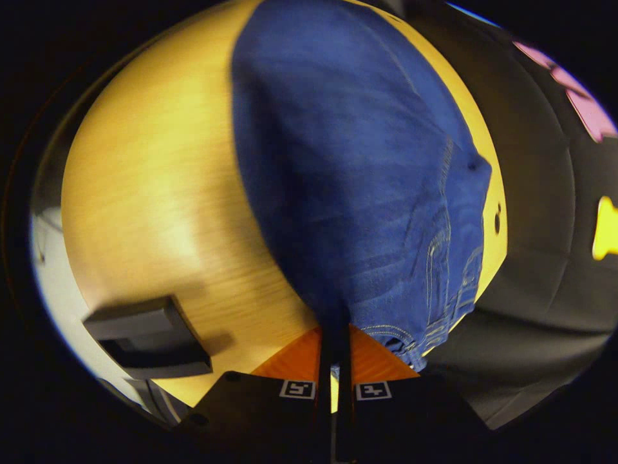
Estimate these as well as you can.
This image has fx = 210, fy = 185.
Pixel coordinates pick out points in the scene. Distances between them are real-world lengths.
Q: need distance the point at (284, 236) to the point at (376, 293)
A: 7.9 centimetres.
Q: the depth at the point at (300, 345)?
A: 10.1 centimetres.
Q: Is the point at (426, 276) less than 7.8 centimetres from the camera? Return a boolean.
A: False
